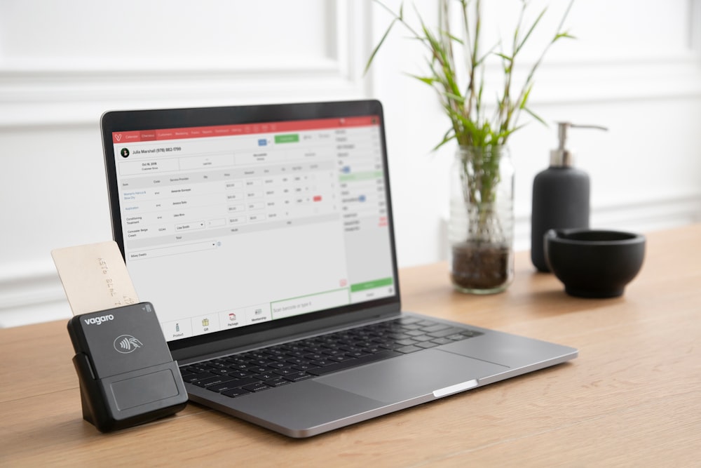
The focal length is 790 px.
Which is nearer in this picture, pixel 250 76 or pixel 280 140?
pixel 280 140

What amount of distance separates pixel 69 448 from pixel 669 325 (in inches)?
29.5

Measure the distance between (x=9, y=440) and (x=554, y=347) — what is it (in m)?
0.57

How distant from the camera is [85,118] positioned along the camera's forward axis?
185 cm

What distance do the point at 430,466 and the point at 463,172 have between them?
667mm

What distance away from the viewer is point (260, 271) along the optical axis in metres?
0.96

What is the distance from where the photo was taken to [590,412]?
73 centimetres

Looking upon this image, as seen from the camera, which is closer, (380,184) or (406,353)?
(406,353)

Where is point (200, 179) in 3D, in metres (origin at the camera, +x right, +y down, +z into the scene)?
(-0.17, -0.06, 0.92)

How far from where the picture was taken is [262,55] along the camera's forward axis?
210 cm

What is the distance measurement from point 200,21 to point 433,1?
0.71 m

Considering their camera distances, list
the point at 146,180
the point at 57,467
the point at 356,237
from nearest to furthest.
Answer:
the point at 57,467
the point at 146,180
the point at 356,237

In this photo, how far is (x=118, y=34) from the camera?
6.16 feet

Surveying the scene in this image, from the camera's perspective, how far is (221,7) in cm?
201

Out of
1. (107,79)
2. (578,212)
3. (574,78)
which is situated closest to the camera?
(578,212)

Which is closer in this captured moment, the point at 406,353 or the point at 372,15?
the point at 406,353

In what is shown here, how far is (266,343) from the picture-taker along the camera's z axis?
3.09ft

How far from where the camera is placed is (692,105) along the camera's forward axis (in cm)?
296

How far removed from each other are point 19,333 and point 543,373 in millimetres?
689

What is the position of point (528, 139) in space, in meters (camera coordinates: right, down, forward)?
(0.58, -0.31, 2.59)

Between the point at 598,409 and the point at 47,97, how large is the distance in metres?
1.48

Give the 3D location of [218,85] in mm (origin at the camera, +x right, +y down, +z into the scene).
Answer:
(-340, -382, 2029)

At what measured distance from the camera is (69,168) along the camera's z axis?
6.15ft
